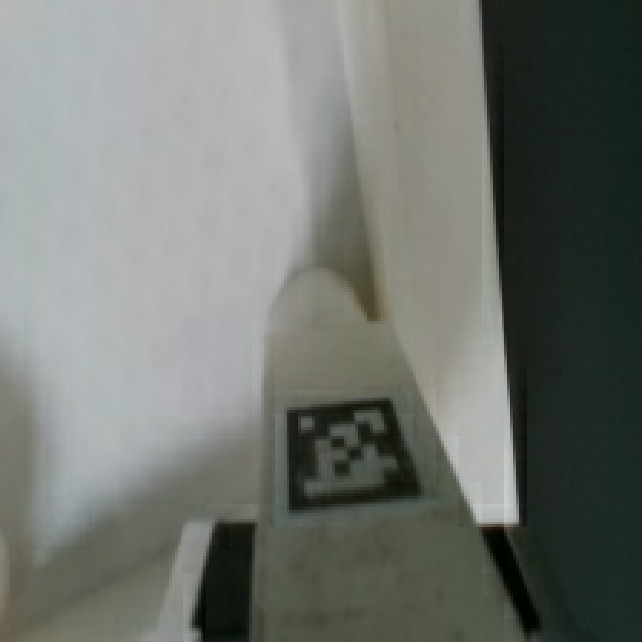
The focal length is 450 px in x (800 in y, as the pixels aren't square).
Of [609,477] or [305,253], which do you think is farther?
[609,477]

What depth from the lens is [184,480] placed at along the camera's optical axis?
0.453ft

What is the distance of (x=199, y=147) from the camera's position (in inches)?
4.81

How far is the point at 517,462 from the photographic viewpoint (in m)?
0.153

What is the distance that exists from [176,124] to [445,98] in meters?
0.069

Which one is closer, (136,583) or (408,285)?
(408,285)

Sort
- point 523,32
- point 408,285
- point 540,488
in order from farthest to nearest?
point 540,488, point 523,32, point 408,285

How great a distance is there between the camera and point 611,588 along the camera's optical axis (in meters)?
0.167

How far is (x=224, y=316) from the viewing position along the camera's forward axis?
0.131m

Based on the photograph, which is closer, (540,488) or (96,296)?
(96,296)

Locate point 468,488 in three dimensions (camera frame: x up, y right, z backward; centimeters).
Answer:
(-2.5, 3.7, -11.9)

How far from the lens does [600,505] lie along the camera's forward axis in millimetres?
160

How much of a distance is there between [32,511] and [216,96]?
0.088 meters

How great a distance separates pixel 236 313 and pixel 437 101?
65mm

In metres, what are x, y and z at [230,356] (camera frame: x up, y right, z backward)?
(-0.007, -0.028, -0.133)

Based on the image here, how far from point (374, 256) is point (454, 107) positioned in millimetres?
34

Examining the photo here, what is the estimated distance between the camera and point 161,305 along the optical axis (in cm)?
12.8

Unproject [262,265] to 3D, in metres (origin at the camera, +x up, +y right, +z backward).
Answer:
(0.008, -0.018, -0.130)

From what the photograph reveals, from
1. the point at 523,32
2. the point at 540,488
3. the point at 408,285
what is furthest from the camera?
the point at 540,488

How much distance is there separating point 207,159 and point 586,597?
0.158m

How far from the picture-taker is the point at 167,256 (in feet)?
0.414

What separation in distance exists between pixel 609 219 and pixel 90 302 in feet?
0.508

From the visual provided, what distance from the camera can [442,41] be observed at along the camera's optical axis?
0.098m
